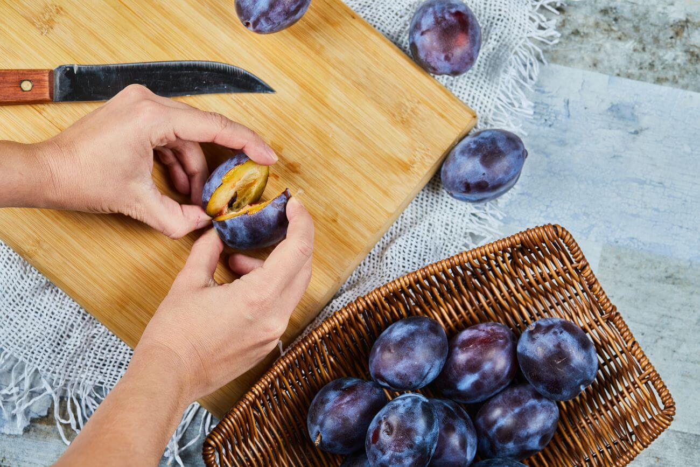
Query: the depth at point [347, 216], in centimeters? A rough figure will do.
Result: 63cm
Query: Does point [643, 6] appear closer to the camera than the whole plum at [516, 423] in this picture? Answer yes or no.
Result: no
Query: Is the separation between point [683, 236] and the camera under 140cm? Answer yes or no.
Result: yes
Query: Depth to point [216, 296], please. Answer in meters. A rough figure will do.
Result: 0.54m
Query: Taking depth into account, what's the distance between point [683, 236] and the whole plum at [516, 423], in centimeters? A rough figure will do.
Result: 24cm
